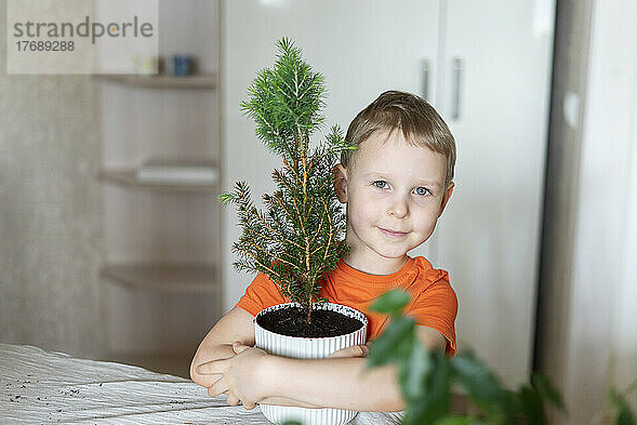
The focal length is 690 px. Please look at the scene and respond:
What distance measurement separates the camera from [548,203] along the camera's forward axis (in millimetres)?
2160

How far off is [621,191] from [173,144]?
1.65 m

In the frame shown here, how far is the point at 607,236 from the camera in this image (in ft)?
5.83

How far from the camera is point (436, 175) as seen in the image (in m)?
0.96

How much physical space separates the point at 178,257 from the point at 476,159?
1.30 metres

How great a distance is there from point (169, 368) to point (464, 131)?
4.62 ft

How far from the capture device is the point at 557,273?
6.81ft

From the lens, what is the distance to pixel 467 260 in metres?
2.12

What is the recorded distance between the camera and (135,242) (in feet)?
9.04

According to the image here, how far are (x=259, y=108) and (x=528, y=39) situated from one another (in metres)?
1.50

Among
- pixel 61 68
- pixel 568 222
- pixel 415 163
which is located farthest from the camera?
pixel 61 68

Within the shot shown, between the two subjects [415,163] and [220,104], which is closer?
[415,163]

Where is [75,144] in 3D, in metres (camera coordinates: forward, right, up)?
(2.54, -0.90, 0.25)

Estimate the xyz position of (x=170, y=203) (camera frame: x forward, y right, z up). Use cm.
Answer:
(276, -59, 3)

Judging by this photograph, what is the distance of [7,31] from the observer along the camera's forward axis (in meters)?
2.32

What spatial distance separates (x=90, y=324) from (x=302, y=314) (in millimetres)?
2113

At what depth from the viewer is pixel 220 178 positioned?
2196 millimetres

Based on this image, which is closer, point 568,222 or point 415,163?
point 415,163

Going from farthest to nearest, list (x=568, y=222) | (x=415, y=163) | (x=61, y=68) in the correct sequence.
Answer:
1. (x=61, y=68)
2. (x=568, y=222)
3. (x=415, y=163)

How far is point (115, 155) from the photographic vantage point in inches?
105

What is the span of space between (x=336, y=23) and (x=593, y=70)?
743mm

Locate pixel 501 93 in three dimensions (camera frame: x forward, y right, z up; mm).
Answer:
(2039, 541, 352)

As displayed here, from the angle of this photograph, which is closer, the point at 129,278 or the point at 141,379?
the point at 141,379
